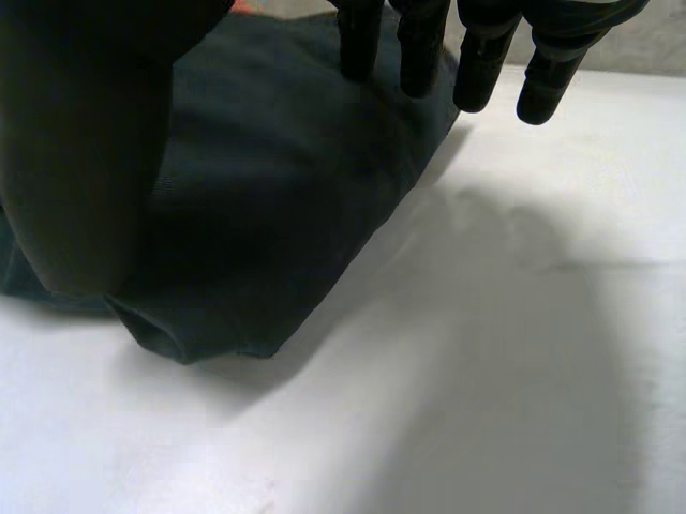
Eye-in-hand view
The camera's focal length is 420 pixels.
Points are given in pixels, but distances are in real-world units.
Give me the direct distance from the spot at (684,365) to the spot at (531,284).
44 mm

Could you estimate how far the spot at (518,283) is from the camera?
139 mm

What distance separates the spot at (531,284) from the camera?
139 mm

